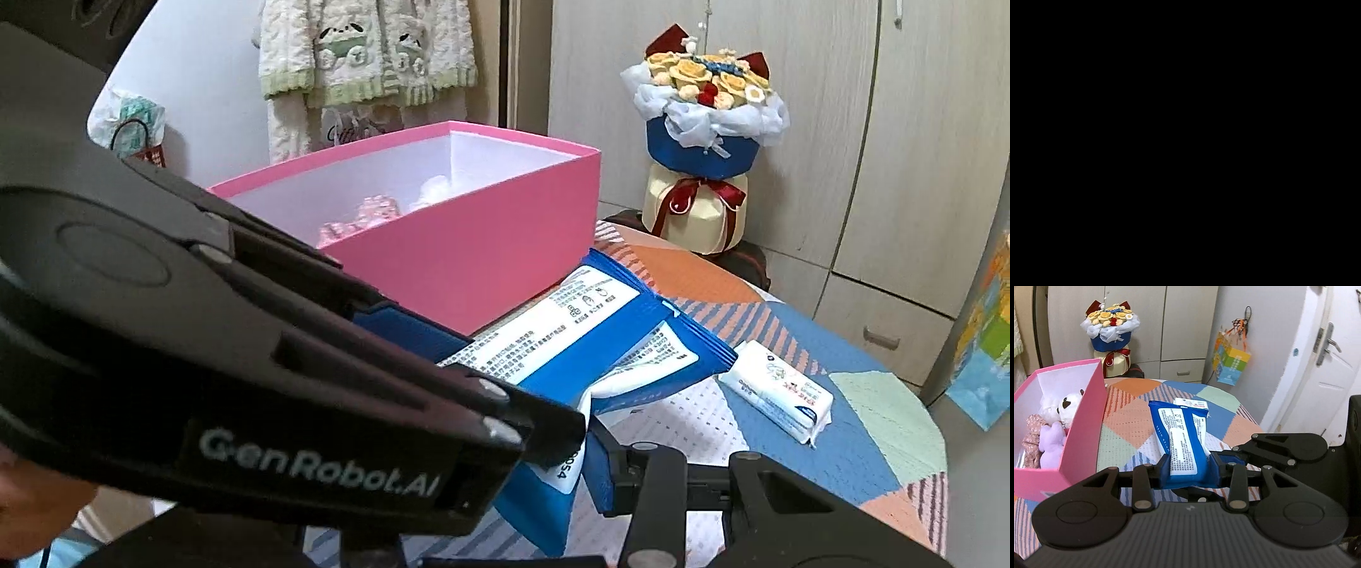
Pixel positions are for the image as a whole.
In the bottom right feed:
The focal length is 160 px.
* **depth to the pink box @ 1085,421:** 8.4 in
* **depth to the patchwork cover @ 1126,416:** 13.7 in
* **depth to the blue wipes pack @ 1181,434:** 6.7 in
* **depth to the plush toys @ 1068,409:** 9.4 in
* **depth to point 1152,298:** 28.2 in
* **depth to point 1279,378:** 23.2 in
